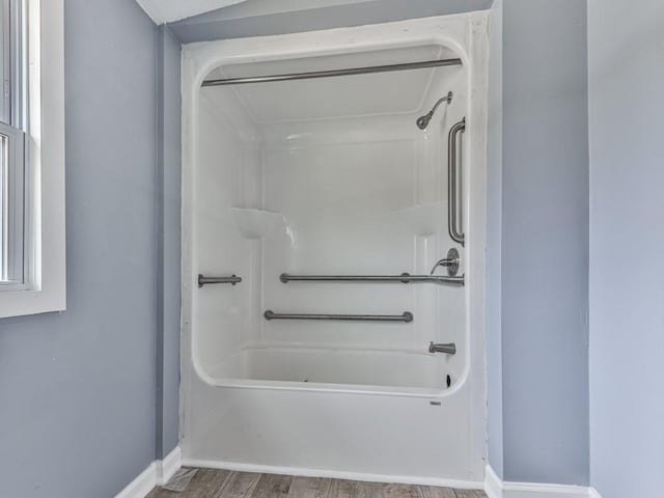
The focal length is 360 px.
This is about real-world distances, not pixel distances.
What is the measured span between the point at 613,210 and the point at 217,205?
1.74 meters

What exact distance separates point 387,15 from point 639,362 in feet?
4.88

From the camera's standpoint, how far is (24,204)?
37.2 inches

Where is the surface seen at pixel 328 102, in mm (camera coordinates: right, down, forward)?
(-22, -905, 2201)

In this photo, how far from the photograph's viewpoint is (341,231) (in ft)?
8.07

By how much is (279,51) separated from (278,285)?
148 cm

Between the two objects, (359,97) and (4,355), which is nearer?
(4,355)

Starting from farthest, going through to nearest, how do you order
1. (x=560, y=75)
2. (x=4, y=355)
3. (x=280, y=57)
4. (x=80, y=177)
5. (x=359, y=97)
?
(x=359, y=97) → (x=280, y=57) → (x=560, y=75) → (x=80, y=177) → (x=4, y=355)

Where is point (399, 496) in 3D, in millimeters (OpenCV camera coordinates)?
(258, 938, 1354)

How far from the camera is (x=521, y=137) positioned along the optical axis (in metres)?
1.31

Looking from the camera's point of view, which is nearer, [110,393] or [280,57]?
[110,393]

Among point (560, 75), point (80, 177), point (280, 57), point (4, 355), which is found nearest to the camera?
point (4, 355)

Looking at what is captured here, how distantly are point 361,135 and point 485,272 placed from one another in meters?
1.41

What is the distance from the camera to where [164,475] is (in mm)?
1430

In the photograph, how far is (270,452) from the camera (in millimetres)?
1495

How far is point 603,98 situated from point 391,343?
169 cm

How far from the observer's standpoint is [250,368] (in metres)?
2.32

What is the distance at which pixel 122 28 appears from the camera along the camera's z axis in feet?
4.20

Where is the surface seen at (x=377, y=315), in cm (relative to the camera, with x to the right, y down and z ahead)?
(30, 44, 237)

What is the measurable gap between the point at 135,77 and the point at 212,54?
381 mm

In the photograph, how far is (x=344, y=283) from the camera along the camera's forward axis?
244 centimetres

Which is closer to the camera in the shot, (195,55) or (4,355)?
(4,355)

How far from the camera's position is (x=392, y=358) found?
2258mm
